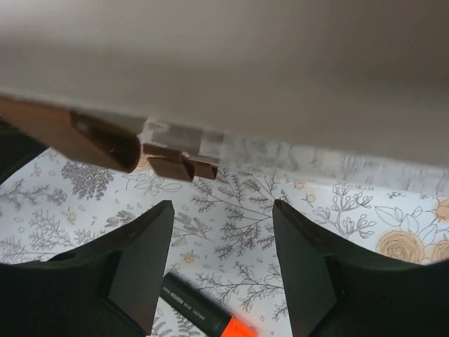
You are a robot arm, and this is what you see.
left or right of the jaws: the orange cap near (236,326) Pretty sure it's right.
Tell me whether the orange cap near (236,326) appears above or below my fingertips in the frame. In the frame, the orange cap near (236,326) is below the fingertips.
